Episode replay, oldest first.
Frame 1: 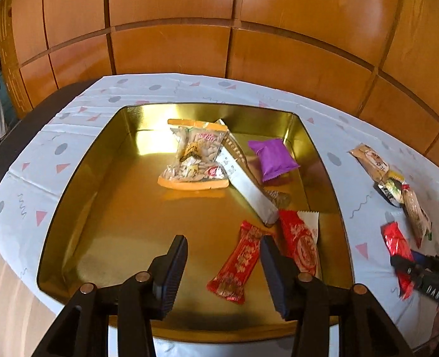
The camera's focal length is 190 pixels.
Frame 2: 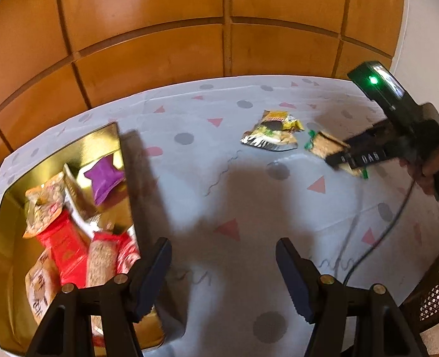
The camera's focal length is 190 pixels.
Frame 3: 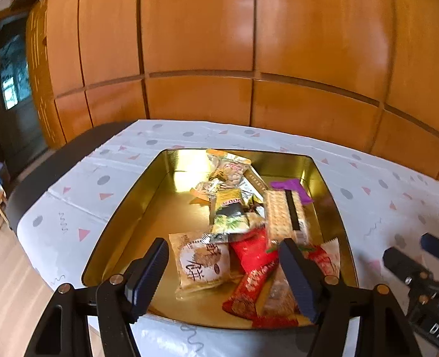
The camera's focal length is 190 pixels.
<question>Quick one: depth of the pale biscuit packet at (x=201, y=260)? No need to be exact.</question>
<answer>0.19 meters</answer>
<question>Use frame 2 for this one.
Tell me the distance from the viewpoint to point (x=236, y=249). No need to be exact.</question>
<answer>0.18 meters</answer>
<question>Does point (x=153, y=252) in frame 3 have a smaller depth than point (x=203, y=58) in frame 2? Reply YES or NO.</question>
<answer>YES</answer>
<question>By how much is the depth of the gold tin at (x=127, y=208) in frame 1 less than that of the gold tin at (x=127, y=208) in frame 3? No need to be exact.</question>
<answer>0.04 meters</answer>
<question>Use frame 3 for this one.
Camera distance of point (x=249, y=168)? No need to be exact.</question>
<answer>0.34 meters</answer>
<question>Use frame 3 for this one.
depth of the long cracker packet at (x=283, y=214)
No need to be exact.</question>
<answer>0.22 meters</answer>
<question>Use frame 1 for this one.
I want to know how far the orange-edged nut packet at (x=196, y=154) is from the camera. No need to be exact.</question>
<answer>0.23 meters</answer>
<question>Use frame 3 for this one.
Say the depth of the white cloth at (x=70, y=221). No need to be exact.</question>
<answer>0.27 meters</answer>
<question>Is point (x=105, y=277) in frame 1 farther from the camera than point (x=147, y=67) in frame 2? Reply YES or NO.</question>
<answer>NO</answer>
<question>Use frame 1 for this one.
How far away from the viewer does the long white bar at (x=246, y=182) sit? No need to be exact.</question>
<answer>0.22 meters</answer>
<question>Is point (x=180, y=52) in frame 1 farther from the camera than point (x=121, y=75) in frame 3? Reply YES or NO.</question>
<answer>NO</answer>
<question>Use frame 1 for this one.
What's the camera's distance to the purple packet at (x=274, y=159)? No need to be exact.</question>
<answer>0.24 meters</answer>
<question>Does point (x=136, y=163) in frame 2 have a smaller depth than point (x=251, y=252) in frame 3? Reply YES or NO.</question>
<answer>NO</answer>
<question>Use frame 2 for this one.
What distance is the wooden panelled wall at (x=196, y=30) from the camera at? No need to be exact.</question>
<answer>0.36 meters</answer>
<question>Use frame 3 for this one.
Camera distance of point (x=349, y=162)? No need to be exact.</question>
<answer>0.40 meters</answer>
